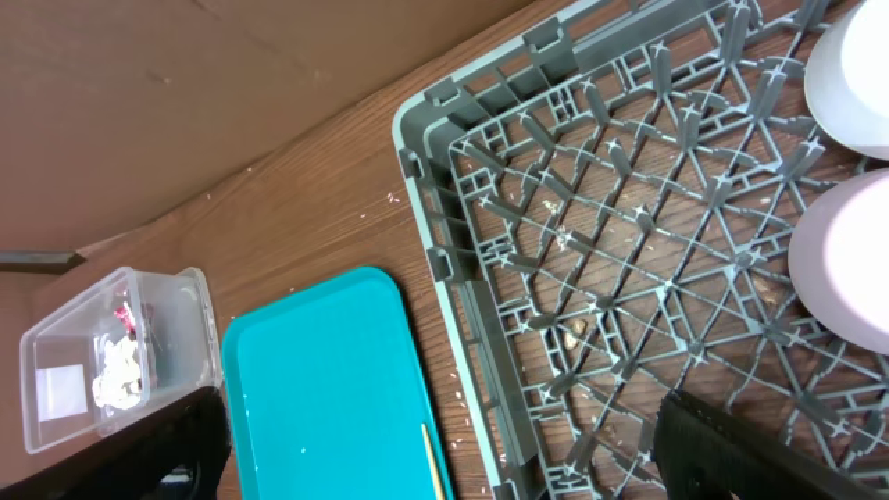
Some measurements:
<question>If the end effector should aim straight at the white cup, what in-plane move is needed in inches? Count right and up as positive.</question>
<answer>(9.7, 2.2)</answer>
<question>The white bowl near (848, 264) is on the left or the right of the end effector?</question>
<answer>right</answer>
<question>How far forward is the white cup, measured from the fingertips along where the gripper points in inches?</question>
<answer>8.6</answer>
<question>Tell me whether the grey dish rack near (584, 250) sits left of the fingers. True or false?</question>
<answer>False.</answer>
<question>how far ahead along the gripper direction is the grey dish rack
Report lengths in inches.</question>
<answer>11.7</answer>
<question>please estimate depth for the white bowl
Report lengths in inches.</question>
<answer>10.1</answer>
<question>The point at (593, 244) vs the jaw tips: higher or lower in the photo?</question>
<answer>Higher.</answer>
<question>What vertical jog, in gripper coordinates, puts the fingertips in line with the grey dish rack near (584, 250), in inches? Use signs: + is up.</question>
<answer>-3.9</answer>
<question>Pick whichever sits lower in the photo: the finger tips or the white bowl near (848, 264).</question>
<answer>The finger tips.</answer>
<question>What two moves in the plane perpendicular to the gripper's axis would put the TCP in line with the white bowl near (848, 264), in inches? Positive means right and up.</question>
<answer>(9.2, -1.7)</answer>
